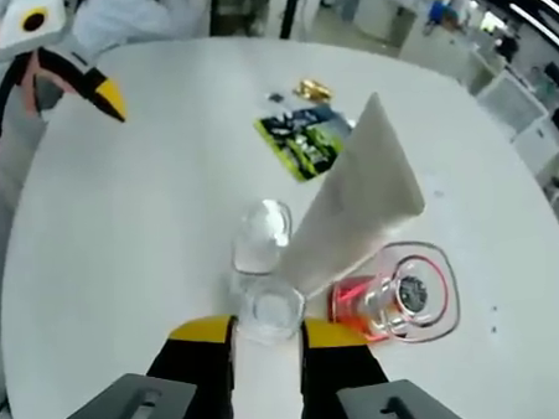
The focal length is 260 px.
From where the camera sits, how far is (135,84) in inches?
14.13

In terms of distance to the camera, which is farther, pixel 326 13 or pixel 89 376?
pixel 326 13

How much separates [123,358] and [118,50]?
0.593 metres

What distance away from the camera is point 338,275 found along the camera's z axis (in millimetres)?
129

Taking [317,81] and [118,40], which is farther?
[118,40]

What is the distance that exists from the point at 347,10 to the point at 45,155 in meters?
4.223

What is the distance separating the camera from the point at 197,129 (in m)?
0.325

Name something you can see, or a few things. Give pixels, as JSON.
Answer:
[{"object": "clear-capped bottle", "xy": [268, 309]}]

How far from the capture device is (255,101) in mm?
381

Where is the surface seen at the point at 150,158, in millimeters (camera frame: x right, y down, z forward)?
(-155, -61, 285)

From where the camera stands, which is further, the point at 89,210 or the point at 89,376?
the point at 89,210

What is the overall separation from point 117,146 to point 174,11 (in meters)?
0.564

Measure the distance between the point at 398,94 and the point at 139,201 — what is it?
55.0 cm

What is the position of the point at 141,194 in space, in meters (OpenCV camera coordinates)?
(-0.150, -0.016, 0.258)

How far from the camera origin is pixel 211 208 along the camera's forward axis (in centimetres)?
26.7

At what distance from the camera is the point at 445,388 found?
7.86 inches

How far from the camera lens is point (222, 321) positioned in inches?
3.86

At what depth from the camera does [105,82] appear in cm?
23.4
